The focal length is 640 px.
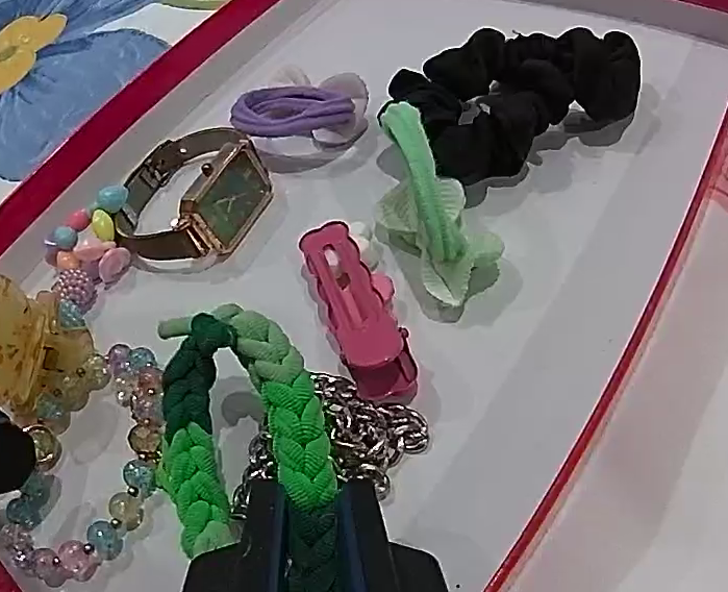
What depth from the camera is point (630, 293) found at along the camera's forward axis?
0.147 m

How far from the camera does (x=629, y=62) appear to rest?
0.574 feet

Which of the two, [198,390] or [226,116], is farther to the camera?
[226,116]

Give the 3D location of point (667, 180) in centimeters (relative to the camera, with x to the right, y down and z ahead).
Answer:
(8.5, -3.3, 16.4)

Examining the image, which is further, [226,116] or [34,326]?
[226,116]

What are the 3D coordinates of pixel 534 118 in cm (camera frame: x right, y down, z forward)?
(4.8, -4.9, 16.9)

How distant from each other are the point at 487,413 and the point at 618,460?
0.031m

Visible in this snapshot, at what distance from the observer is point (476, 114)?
17.1cm

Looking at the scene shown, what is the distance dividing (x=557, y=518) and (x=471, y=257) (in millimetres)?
64

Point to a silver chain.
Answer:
(369, 430)

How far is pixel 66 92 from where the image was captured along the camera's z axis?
0.261 metres

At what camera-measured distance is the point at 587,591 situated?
0.360 feet

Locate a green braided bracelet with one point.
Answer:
[285,430]

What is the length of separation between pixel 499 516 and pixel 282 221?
0.105 meters

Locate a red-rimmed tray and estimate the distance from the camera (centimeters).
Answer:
[562,329], 14.6 centimeters

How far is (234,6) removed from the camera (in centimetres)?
25.4

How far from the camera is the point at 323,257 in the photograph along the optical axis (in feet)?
0.525

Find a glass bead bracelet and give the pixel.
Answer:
[77, 535]

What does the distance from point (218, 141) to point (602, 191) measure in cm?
12.5

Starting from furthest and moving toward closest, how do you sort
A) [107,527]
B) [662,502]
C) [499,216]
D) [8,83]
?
[8,83] > [499,216] > [107,527] > [662,502]

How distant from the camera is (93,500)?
14.5 cm
